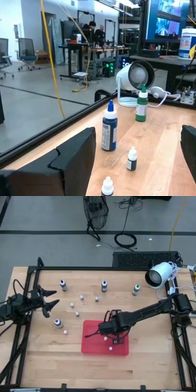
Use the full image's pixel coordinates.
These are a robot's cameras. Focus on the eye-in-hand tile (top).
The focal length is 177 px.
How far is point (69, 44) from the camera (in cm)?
342.7
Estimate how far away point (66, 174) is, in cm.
6.3
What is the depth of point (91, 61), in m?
3.606
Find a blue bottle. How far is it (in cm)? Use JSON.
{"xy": [108, 129], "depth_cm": 38.4}
